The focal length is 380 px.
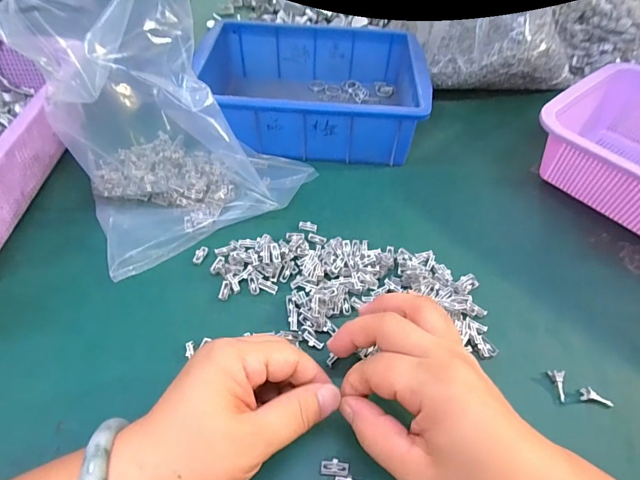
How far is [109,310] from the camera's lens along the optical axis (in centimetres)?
29.2

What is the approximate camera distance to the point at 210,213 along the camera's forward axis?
0.352 metres

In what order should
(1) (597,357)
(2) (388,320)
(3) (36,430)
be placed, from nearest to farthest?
(2) (388,320) < (3) (36,430) < (1) (597,357)

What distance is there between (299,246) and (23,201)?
253 millimetres

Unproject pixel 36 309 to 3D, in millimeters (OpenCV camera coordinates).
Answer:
(-217, 53, 288)

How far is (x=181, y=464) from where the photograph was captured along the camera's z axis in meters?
0.167

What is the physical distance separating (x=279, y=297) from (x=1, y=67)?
0.397 m

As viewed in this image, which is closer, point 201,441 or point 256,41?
point 201,441

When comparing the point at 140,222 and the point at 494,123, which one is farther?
the point at 494,123

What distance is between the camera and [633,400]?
0.861ft

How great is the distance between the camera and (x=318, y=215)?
0.361 m

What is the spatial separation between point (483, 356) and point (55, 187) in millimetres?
416

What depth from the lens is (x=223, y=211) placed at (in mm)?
354

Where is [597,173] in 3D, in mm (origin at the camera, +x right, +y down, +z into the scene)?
(248, -60, 337)

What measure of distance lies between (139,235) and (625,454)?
392mm

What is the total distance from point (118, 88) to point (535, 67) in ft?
1.559

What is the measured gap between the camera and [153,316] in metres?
0.292

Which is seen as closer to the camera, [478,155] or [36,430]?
[36,430]

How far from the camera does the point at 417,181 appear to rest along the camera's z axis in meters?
0.397

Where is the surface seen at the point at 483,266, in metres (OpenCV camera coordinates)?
(0.144, 0.023, 0.331)

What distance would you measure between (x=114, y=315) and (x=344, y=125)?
26.4cm

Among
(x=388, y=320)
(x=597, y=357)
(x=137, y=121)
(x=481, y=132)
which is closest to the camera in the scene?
(x=388, y=320)

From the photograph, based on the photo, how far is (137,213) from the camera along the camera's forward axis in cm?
35.1
